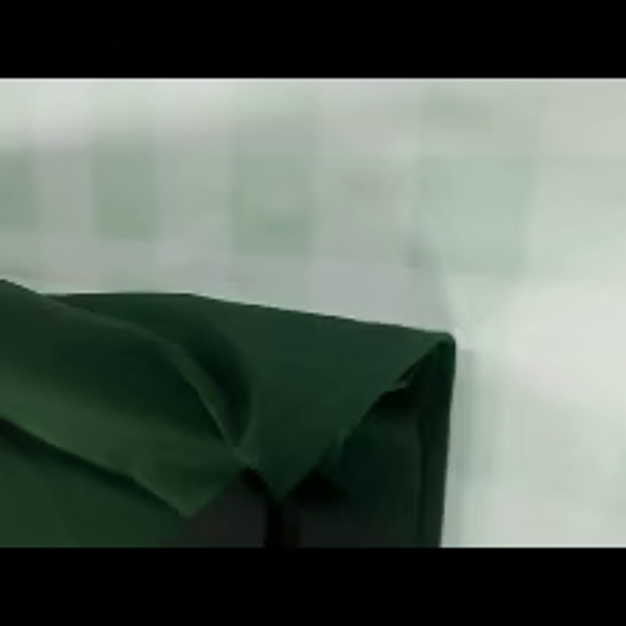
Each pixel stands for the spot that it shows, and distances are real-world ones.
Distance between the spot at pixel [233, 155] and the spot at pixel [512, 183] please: 11.2 cm
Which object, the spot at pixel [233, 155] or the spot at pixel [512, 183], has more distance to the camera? the spot at pixel [233, 155]
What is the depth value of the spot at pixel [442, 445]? 24.4 cm
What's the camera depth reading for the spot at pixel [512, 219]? 21.9 cm
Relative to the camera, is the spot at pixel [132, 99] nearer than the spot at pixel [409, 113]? no
